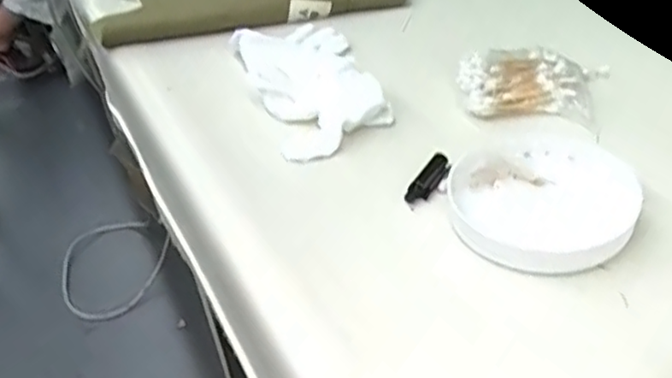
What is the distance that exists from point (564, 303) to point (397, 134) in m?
0.183

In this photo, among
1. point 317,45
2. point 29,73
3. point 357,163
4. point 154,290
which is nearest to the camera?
point 357,163

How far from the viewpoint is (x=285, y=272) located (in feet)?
1.475

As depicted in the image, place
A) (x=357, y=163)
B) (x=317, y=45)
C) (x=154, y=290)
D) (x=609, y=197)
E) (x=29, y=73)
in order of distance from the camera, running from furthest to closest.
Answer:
(x=29, y=73) → (x=154, y=290) → (x=317, y=45) → (x=357, y=163) → (x=609, y=197)

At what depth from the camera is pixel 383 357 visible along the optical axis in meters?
0.407

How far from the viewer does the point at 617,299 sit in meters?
0.377

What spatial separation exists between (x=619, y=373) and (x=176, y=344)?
1.151 meters

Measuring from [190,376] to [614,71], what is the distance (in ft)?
3.499

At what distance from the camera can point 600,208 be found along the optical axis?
414mm

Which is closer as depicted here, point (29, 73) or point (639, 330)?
point (639, 330)

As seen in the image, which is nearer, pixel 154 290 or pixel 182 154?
pixel 182 154

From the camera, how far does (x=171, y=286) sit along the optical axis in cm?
138.9

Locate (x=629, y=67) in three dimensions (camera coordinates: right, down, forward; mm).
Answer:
(239, -99, 557)

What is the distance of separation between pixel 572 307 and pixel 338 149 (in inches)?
7.88

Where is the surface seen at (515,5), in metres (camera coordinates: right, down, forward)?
(0.183, -0.188, 0.701)

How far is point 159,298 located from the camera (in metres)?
1.403

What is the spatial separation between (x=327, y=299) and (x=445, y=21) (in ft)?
1.129

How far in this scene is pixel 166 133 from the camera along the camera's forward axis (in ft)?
1.805

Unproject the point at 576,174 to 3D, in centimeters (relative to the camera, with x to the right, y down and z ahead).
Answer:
(15.7, -0.9, 44.8)

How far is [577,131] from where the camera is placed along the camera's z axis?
1.612ft

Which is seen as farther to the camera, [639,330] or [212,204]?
[212,204]

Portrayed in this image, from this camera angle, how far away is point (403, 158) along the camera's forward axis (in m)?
0.479

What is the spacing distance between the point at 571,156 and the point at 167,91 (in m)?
0.336
